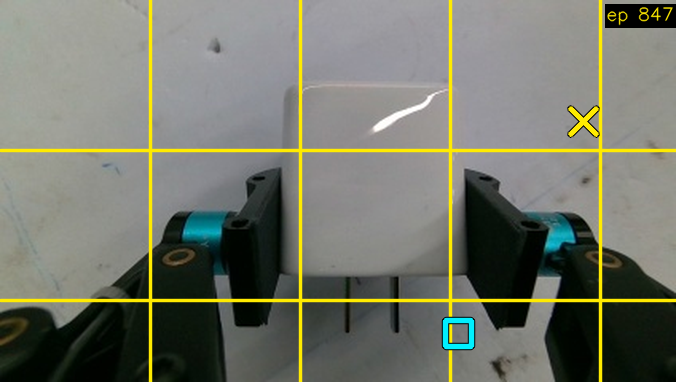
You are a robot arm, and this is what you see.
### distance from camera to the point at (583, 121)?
The point at (583, 121) is at a depth of 0.134 meters.

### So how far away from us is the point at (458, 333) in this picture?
Judging by eye, the point at (458, 333) is 0.119 meters from the camera.

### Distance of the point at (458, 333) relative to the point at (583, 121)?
The straight-line distance between the point at (583, 121) and the point at (458, 333) is 0.095 meters.

